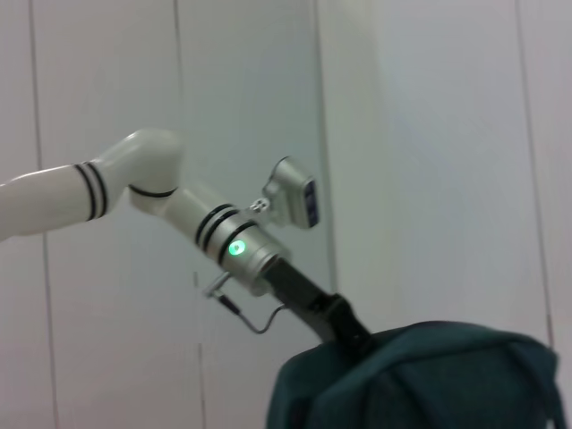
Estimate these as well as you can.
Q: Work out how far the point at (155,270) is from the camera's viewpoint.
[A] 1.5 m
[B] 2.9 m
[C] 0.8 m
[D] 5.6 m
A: A
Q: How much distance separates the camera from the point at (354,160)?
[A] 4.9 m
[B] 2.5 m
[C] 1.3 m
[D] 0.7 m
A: C
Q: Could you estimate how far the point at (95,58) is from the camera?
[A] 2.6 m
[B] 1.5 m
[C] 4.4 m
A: B
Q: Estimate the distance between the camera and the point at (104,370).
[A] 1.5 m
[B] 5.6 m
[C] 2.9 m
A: A
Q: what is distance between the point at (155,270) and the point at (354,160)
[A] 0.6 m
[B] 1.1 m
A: A
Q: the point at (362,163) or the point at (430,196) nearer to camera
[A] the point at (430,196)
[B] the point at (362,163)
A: A
